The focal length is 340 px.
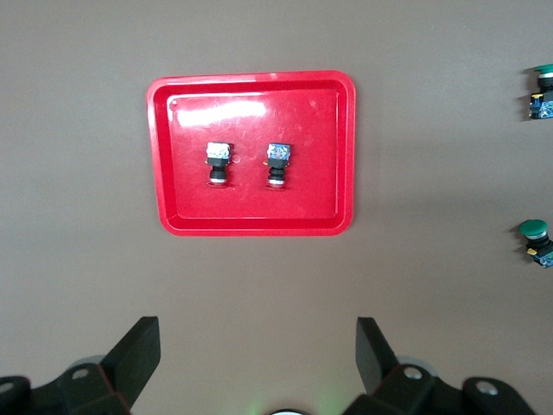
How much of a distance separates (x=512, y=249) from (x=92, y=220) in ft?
2.52

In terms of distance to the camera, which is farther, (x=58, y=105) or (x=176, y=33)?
(x=58, y=105)

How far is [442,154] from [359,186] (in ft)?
0.48

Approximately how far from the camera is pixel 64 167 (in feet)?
1.97

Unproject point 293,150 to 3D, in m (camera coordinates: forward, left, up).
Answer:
(0.570, -0.024, 0.104)

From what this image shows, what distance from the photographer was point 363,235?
1.971 ft

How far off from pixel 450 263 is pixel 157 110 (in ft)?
1.89

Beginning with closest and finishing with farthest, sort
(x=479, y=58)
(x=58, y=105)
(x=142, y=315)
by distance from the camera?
(x=479, y=58), (x=58, y=105), (x=142, y=315)

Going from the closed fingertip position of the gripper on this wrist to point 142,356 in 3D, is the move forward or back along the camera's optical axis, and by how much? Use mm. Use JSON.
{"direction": "back", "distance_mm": 32}

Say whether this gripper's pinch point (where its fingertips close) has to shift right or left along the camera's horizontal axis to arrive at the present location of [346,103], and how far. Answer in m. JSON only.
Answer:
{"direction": "right", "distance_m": 0.115}

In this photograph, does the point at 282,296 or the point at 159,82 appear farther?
the point at 282,296

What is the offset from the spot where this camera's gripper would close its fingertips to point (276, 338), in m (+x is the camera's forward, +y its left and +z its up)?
(0.500, -0.004, -0.190)

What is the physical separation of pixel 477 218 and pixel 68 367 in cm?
87.1

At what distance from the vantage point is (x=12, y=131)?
590 millimetres

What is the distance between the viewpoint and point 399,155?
1.842ft

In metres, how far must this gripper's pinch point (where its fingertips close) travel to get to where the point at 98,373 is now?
0.07

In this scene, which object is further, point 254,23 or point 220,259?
point 220,259

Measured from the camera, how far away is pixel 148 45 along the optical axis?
1.773ft

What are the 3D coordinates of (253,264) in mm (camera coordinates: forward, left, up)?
(628, 48, -100)

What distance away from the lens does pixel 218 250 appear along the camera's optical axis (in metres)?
0.62

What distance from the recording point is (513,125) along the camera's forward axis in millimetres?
538

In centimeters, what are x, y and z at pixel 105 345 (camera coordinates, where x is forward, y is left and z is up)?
(69.3, 36.2, -28.0)

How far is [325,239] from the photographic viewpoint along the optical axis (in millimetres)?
607

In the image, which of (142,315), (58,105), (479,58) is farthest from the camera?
(142,315)

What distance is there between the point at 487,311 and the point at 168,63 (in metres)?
0.72

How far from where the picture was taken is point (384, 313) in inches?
25.05

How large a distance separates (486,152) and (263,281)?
1.465 ft
